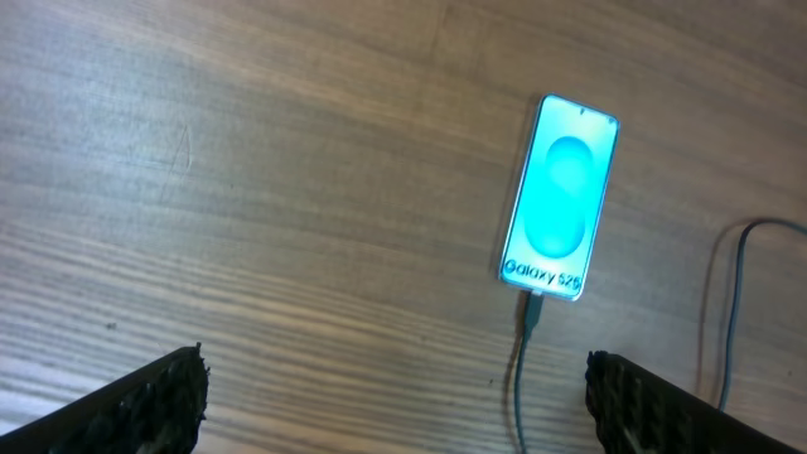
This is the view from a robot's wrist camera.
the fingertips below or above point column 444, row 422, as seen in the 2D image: Above.
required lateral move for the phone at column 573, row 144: Right.
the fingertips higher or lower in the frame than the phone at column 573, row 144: Lower.
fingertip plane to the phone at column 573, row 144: 0.239 m.
